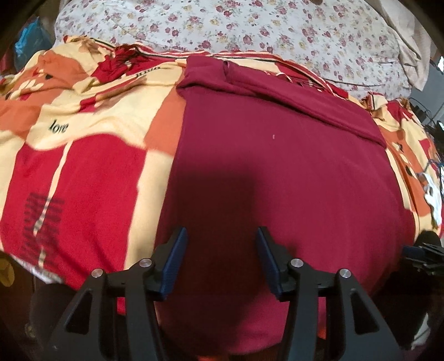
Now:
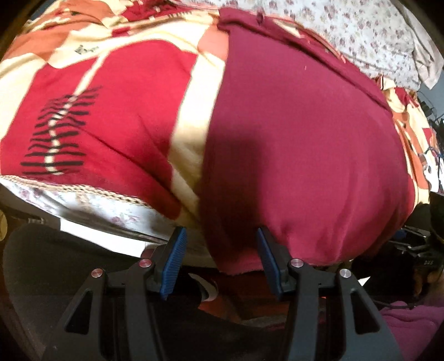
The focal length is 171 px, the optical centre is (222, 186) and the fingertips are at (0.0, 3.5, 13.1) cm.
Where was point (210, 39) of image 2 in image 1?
[164, 118]
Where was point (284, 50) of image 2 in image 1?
[252, 109]
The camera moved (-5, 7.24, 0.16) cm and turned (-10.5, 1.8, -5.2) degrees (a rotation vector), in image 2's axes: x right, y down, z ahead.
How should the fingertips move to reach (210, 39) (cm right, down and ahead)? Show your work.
In image 1: (164, 118)
Lens distortion: large, but it has little effect on this depth
Corrected for the turn = (164, 118) rotated by (10.5, -1.8, 5.2) degrees = (160, 71)
Parallax in x = 160 - 210 = -50 px
Pixels from centre = 160 - 222 = -62 px
Depth = (focal length · move right - pixels from centre · move ahead) / parallax = (171 · (-5) - (-62) · 0.16) / (-50) = (-855 - (-9.92)) / (-50) = -845.08 / (-50) = 16.9 cm
Right of the camera ≈ -1.6 cm
Down from the camera ≈ -20.0 cm
From the fingertips = (right, down, depth) - fingertips = (-1.6, -20.0, 16.9) - (0.0, 3.5, 13.1) = (-1.6, -23.5, 3.8) cm
Between the fingers? no
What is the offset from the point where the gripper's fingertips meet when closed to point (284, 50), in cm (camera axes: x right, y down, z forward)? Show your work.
In image 1: (252, 109)
Lens distortion: too large to triangulate
Estimated depth ≈ 17.9 cm
Right of the camera ≈ 9.2 cm
Down from the camera ≈ -19.9 cm
From the fingertips = (right, down, depth) - fingertips = (9.2, -19.9, 17.9) - (0.0, 3.5, 13.1) = (9.2, -23.4, 4.8) cm
Between the fingers? no
